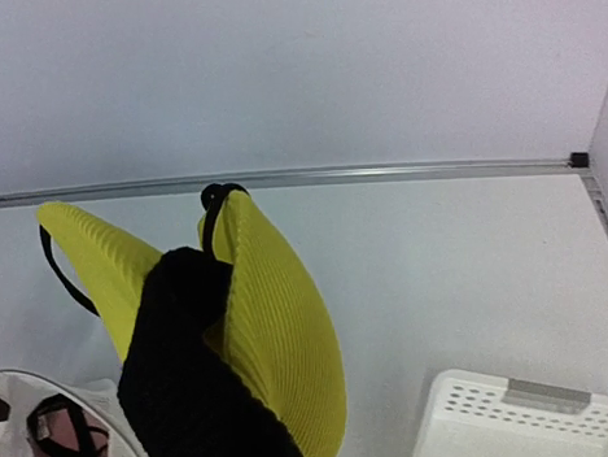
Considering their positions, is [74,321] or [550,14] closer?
[550,14]

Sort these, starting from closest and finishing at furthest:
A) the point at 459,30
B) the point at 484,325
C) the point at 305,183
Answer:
the point at 484,325, the point at 459,30, the point at 305,183

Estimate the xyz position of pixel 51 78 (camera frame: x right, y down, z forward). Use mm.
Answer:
(-396, -241, 600)

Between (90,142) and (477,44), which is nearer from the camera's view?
(477,44)

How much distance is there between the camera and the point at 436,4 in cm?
48.7

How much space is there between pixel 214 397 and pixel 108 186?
2.534 ft

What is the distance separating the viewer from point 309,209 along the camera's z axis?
0.617 m

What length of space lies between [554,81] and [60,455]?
0.749 metres

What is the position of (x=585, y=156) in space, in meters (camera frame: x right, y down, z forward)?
(0.452, -0.112, 0.613)

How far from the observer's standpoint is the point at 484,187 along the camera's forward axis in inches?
23.41

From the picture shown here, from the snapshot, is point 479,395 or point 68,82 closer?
point 479,395

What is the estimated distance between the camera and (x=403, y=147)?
654mm

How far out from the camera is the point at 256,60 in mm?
570

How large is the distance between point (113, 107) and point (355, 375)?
1.743 ft

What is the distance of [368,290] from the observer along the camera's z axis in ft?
1.684

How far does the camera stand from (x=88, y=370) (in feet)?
1.584

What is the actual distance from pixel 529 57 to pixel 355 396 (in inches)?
18.76

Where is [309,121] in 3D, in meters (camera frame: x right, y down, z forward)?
(0.009, -0.156, 0.639)

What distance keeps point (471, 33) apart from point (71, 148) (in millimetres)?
668

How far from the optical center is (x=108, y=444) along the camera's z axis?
37.0 centimetres

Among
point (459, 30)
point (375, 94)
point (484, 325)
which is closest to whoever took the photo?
point (484, 325)

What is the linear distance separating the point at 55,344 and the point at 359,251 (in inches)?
16.53

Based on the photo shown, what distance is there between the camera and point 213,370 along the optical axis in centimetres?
6.8
